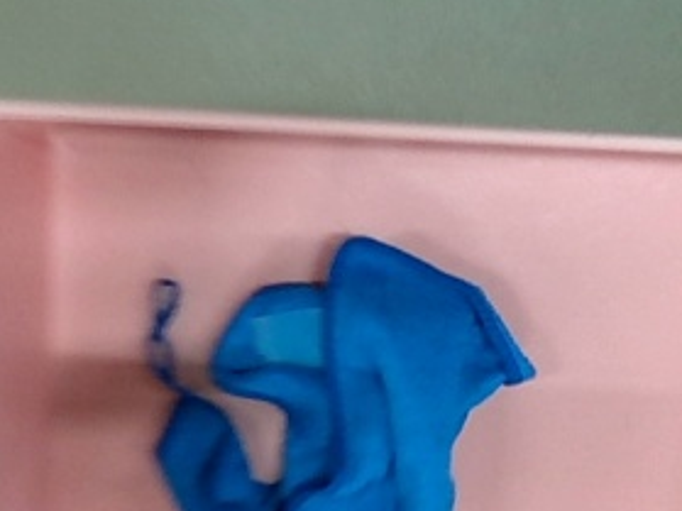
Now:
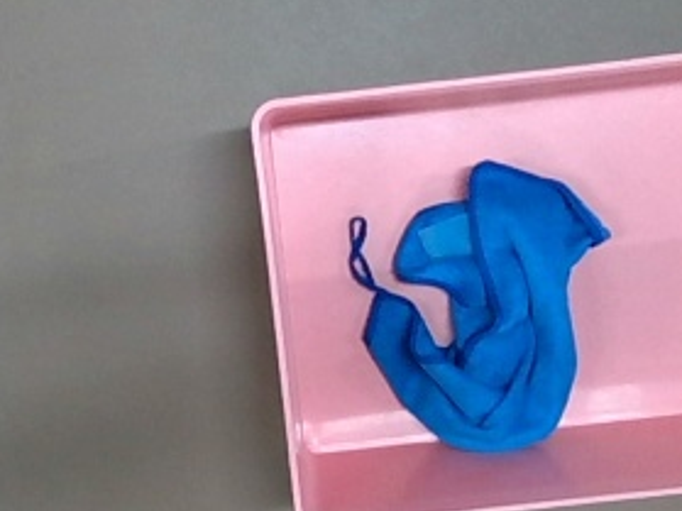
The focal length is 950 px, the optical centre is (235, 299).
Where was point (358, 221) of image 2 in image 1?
[167, 285]
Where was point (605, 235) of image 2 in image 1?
[526, 372]
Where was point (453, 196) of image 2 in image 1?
[311, 276]
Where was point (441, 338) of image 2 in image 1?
[264, 472]
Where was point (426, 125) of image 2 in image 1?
[290, 162]
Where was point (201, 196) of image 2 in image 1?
out of view
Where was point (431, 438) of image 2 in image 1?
out of view
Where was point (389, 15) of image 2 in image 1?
out of view
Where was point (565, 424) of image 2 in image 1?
out of view
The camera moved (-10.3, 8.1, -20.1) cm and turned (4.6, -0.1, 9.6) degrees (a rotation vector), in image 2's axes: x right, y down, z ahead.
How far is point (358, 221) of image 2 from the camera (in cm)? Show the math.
Same point in image 1: (167, 285)
Lens distortion: small
With the camera's turn undone = (167, 285) rotated by (-4.6, 0.1, -9.6) degrees = (173, 372)
Shift in x = 173 - 358 = -185 px
Pixels from centre = 173 - 235 = -62 px
Depth = (focal length * move right - pixels from centre * move ahead) / shift = (950 * (-10.3) - (-62) * (-20.1)) / (-185) = (-9785 - 1246.2) / (-185) = -11031.2 / (-185) = 59.6 cm
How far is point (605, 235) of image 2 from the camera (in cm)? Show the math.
Same point in image 1: (526, 372)
Lens distortion: small
With the camera's turn undone = (526, 372) rotated by (-4.6, 0.1, -9.6) degrees = (545, 399)
Shift in y = 399 - 235 = 164 px
Pixels from centre = 399 - 299 = 100 px
Depth = (focal length * move down - pixels from centre * move ahead) / shift = (950 * 8.1 - 100 * (-20.1)) / 164 = (7695 - (-2010)) / 164 = 9705 / 164 = 59.2 cm
